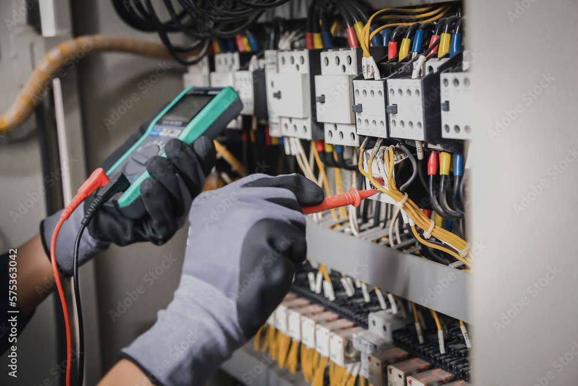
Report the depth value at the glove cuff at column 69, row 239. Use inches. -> 35.3 inches
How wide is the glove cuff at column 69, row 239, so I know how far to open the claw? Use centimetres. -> 7.1 centimetres
